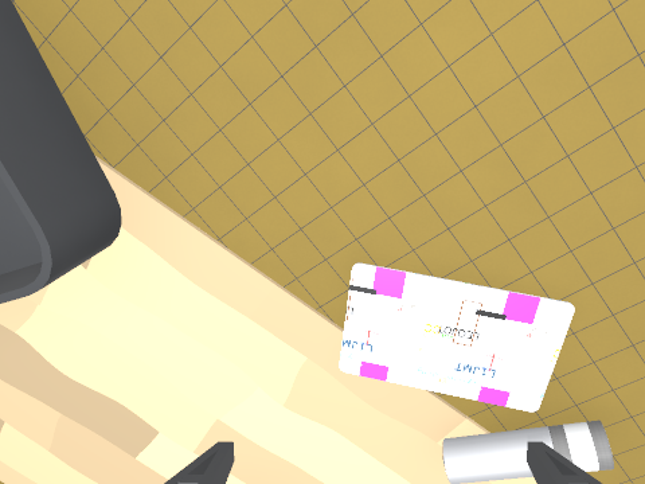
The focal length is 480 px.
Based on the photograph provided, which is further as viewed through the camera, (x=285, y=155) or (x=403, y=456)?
(x=403, y=456)

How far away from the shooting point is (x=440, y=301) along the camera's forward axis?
0.614 ft

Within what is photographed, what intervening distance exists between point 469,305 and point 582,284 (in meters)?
0.042

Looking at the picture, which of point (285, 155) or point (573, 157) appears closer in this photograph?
point (573, 157)

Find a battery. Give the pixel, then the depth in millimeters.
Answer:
[511, 452], 190 millimeters

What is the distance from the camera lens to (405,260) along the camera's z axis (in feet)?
0.612

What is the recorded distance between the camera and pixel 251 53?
6.68 inches

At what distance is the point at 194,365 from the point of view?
231 millimetres

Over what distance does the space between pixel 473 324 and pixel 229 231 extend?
10.5cm

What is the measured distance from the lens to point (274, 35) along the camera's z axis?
0.166 m

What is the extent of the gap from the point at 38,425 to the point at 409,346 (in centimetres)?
21.1

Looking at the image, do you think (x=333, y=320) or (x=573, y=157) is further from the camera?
(x=333, y=320)

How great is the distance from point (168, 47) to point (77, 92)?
0.141 feet

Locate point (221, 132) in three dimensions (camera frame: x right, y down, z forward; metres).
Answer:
(-0.037, -0.041, 0.184)

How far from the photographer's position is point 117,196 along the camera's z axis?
8.03 inches

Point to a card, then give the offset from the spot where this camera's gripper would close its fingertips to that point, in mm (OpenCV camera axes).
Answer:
[452, 336], offset (35, -25, 47)

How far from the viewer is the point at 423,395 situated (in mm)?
208

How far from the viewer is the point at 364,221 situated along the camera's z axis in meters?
0.184

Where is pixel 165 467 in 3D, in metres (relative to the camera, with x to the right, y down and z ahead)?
(-0.083, 0.120, 0.265)
